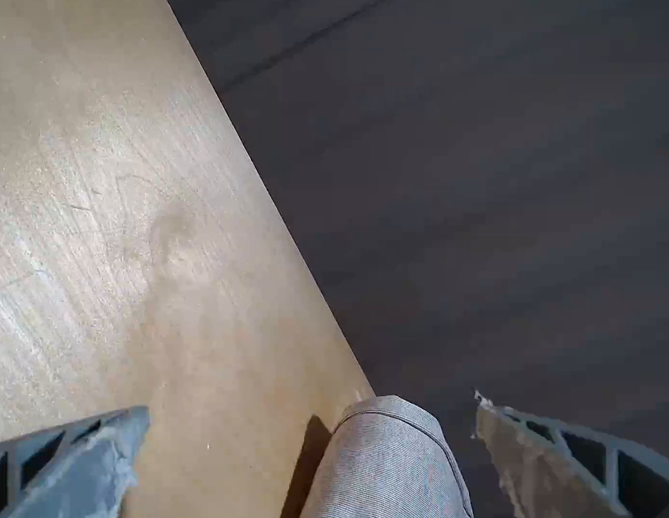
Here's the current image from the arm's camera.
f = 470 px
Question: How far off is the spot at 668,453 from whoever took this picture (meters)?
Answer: The spot at 668,453 sits about 1.056 meters away.

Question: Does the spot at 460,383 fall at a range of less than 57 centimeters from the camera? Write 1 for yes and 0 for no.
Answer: 0

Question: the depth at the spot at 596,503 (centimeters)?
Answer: Maybe 6.6 centimeters.

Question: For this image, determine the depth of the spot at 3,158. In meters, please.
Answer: It's about 0.182 meters away.

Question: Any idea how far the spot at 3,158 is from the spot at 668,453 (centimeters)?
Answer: About 141.1 centimeters, straight-line.

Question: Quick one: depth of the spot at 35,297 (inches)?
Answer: Around 6.8 inches.

